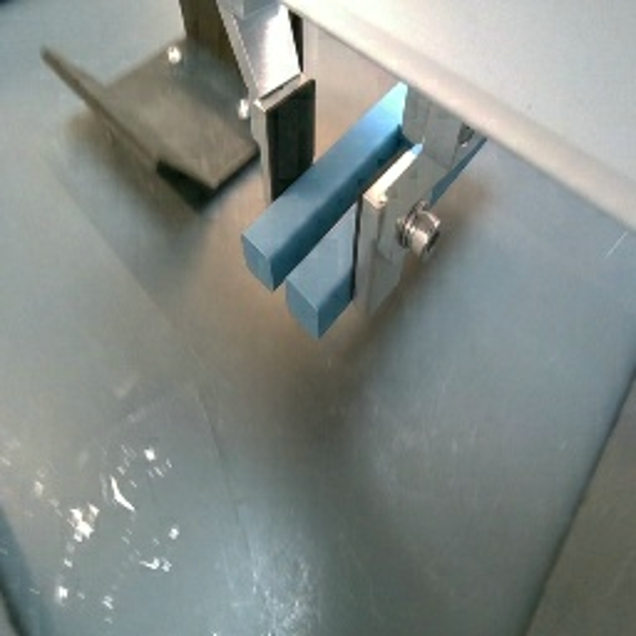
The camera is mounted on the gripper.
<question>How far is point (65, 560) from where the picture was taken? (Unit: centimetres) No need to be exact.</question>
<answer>14 cm.</answer>
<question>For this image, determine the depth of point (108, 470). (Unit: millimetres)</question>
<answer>158 mm.</answer>
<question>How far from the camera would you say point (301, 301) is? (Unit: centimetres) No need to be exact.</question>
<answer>13 cm.</answer>
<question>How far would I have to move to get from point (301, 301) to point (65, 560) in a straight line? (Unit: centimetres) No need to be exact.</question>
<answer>11 cm.</answer>
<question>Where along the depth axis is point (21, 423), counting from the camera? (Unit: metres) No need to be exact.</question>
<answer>0.17 m.</answer>
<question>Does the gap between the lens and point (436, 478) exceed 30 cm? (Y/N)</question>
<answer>N.</answer>
